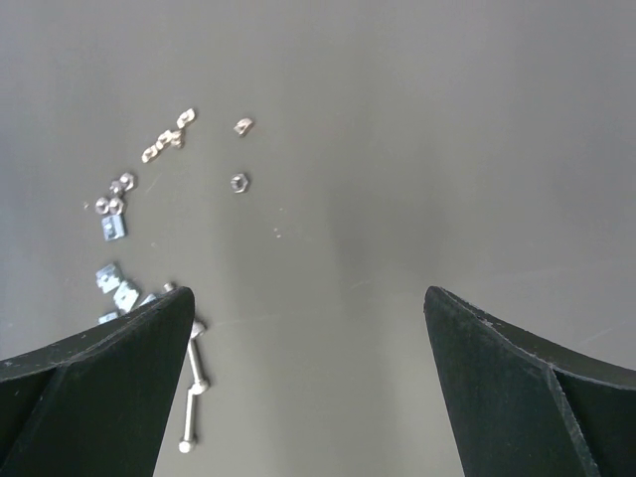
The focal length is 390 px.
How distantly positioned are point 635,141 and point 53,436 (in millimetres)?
280

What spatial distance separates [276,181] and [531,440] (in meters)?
0.231

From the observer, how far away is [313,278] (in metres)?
0.273

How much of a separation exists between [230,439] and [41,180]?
283mm

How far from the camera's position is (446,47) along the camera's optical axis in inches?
9.47

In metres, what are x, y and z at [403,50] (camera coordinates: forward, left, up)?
(0.249, -0.055, 0.123)

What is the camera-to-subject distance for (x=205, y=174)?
0.297 meters

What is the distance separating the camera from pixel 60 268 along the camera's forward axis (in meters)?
0.346

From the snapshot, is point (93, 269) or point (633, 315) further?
point (93, 269)

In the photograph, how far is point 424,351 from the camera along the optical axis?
251 mm

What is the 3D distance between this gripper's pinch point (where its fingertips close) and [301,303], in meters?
0.130

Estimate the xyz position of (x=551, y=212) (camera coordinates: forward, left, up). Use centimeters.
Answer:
(22.6, -13.6, 1.7)

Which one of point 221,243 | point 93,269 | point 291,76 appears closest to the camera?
point 291,76

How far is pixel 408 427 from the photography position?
0.256 m

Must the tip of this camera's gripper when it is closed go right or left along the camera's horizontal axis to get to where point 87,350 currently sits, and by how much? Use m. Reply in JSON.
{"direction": "left", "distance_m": 0.048}

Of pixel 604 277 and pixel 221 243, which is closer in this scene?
pixel 604 277

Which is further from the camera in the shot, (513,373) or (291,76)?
(291,76)

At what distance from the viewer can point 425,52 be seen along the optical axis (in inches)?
9.63

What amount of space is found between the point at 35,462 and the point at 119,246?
28.2cm

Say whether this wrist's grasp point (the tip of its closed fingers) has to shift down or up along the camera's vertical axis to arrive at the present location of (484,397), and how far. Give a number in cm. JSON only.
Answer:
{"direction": "down", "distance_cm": 1.9}

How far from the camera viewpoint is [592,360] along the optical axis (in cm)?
7.9

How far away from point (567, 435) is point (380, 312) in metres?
0.196

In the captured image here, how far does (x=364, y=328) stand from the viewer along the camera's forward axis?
0.862ft

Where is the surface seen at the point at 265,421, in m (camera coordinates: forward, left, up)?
(0.288, 0.039, -0.134)

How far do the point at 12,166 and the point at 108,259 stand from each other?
0.143m

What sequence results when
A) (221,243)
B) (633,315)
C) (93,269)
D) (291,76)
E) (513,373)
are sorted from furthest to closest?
(93,269), (221,243), (291,76), (633,315), (513,373)

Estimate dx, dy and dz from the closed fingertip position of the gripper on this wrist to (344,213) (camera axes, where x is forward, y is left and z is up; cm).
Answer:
(11.6, -2.2, 4.0)
